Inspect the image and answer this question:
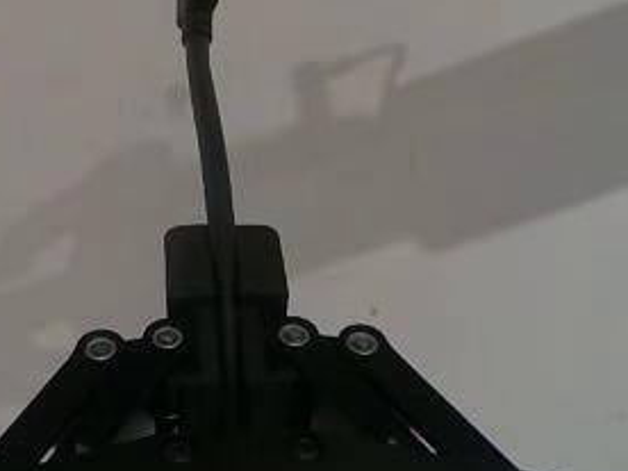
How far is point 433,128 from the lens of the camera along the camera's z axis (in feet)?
1.032

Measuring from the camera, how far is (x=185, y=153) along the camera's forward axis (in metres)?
0.326

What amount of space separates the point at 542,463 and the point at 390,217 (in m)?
0.087

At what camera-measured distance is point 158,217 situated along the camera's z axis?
31.1cm

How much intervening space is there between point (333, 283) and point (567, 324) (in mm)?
68

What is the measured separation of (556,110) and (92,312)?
16.9cm

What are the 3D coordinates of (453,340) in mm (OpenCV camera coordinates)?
(40, 30, 273)

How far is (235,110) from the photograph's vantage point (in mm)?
331

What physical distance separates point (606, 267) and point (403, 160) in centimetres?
7.2

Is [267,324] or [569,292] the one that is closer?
[267,324]

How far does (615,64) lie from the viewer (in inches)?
12.54

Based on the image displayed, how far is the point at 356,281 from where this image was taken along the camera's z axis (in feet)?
0.940

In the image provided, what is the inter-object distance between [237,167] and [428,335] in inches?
3.57

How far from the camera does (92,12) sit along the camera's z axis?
376 millimetres

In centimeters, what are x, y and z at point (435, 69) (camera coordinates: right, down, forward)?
(4.4, -6.1, 32.9)

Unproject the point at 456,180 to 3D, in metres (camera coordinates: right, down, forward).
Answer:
(0.046, -0.018, 0.302)

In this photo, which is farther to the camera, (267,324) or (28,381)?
(28,381)

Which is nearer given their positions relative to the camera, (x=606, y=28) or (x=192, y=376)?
(x=192, y=376)

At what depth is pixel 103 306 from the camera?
296 millimetres

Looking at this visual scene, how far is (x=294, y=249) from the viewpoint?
0.295 m

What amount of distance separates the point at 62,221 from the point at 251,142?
74 mm
